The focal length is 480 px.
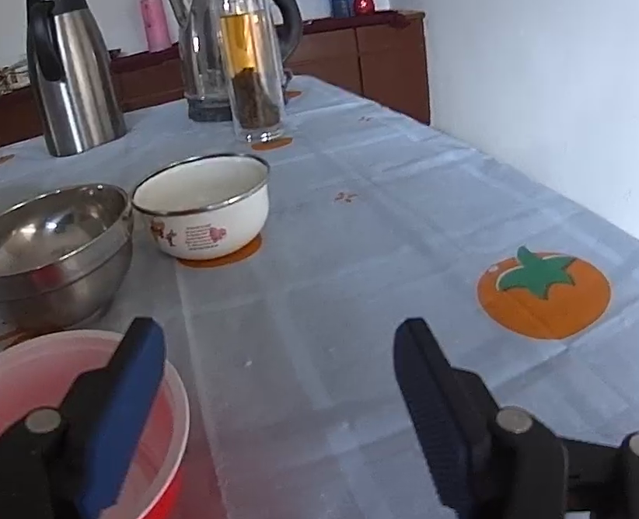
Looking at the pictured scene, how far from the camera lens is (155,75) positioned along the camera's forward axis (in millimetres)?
2088

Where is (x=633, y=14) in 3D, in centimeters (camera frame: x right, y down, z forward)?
(104.0, -73.7, 113.2)

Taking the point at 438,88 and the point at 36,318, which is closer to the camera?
the point at 36,318

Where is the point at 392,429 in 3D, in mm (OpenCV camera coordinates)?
(32, 74, 198)

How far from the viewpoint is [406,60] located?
2.44 m

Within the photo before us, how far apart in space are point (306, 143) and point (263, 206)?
217 millimetres

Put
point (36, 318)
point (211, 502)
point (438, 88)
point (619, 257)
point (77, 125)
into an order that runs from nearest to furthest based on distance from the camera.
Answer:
point (211, 502) → point (36, 318) → point (619, 257) → point (77, 125) → point (438, 88)

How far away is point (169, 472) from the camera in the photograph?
0.421ft

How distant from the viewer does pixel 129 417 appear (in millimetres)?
88

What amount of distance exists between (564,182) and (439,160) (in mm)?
1613

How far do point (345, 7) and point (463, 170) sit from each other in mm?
2422

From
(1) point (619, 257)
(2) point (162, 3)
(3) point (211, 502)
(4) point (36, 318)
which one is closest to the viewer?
(3) point (211, 502)

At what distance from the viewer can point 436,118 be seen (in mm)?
2603

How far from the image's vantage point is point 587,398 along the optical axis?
0.19 meters

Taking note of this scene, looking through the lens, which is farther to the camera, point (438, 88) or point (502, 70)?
point (438, 88)

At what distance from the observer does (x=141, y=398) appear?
0.10 metres

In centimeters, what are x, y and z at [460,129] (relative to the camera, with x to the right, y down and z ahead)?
(76.2, -67.4, 239.5)

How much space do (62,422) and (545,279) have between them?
0.885 feet

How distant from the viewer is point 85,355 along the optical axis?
0.611 ft

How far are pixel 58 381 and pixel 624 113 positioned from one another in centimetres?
173.1

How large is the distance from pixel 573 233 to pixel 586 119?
1552 millimetres

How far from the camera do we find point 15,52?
208.8cm
